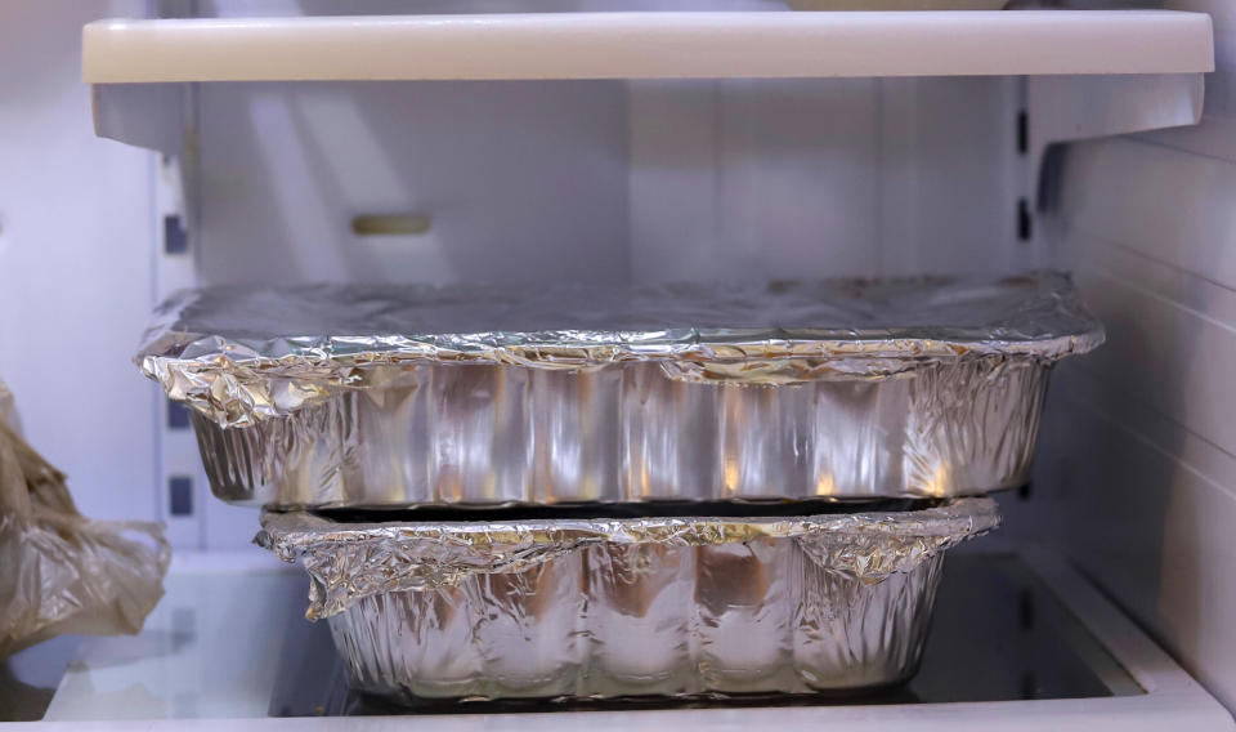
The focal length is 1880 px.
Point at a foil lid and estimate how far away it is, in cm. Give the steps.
Pixel: (592, 327)
Opposite edges: (137, 358), (1095, 320)
Size in the image = sqrt((1095 - 137)^2 + (358 - 320)^2) = 959 px
True size ≈ 33.1 cm
Distance from the camera = focal length * true size / size in the image = 1880 * 33.1 / 959 = 64.9 cm
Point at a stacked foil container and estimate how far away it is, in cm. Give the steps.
Pixel: (617, 467)
Opposite edges: (207, 467), (1026, 467)
Size in the image = 1026 - 207 = 819 px
True size ≈ 28.3 cm
Distance from the camera = focal length * true size / size in the image = 1880 * 28.3 / 819 = 65.0 cm
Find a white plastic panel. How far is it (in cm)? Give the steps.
Pixel: (646, 49)
Opposite edges: (90, 49), (1203, 41)
Size in the image = sqrt((1203 - 90)^2 + (49 - 41)^2) = 1113 px
True size ≈ 36.0 cm
Distance from the camera = focal length * true size / size in the image = 1880 * 36.0 / 1113 = 60.8 cm
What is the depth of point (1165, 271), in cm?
70.5
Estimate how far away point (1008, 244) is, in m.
0.823
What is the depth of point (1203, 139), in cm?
66.8
